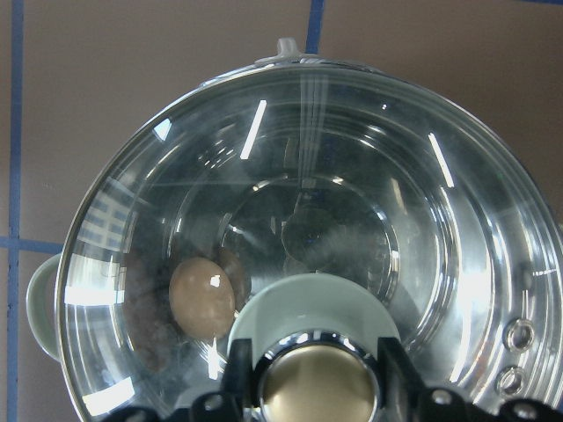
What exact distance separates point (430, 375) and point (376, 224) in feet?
0.34

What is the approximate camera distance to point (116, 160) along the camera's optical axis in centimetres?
19.1

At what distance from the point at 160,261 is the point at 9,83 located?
22.8cm

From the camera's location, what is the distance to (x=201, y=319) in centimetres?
26.1

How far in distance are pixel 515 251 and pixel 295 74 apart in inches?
5.67

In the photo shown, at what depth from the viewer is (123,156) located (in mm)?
193

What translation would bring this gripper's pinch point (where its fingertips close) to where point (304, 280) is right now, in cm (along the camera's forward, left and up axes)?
(1.1, 0.3, 3.0)

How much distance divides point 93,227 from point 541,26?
13.17 inches

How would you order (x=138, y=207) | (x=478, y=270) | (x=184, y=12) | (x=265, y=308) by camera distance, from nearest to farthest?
1. (x=265, y=308)
2. (x=138, y=207)
3. (x=478, y=270)
4. (x=184, y=12)

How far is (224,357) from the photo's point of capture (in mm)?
267

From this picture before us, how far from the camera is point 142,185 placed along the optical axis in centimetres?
20.9

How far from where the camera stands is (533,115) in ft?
1.01

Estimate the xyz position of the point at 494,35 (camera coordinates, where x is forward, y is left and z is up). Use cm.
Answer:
(30.4, -15.6, 13.0)

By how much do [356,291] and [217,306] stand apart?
12.8cm

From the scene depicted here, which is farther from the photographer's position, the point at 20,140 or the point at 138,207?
the point at 20,140

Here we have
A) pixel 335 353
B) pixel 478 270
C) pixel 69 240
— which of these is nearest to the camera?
pixel 335 353

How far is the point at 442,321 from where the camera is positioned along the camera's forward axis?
25.9cm

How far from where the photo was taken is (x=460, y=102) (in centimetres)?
31.2

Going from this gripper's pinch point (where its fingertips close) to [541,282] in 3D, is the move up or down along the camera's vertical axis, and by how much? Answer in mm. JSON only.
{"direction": "up", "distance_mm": 24}

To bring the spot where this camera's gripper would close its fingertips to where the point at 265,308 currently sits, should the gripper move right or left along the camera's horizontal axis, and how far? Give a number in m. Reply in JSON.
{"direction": "left", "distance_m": 0.019}

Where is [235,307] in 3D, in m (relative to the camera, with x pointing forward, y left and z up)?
(0.275, 0.035, -0.067)

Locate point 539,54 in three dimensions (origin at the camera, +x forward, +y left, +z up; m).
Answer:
(0.303, -0.190, 0.116)

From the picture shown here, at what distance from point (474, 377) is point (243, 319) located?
142mm

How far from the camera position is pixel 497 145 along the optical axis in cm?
19.2

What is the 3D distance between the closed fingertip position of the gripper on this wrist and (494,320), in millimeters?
118

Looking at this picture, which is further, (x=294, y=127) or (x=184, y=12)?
(x=184, y=12)

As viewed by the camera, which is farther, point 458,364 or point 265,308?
point 458,364
